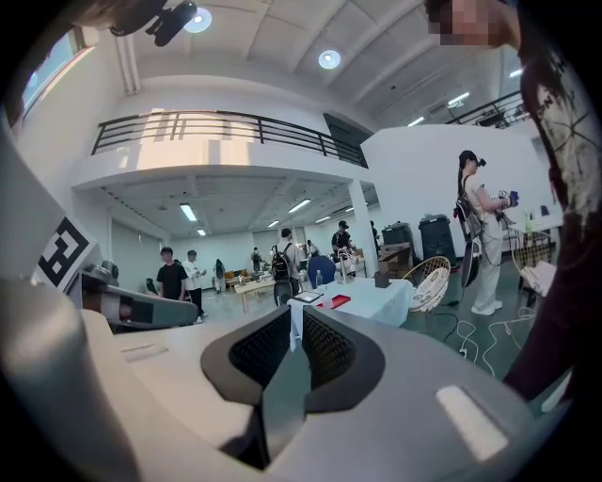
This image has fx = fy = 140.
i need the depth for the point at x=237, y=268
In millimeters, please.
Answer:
5642 mm
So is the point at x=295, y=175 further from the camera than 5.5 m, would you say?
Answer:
no
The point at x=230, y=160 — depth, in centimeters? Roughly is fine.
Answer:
177 cm
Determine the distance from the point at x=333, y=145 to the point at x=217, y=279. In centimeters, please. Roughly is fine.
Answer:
605 cm
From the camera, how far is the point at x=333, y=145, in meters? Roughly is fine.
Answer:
3.24 m
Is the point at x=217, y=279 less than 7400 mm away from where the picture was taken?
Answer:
yes
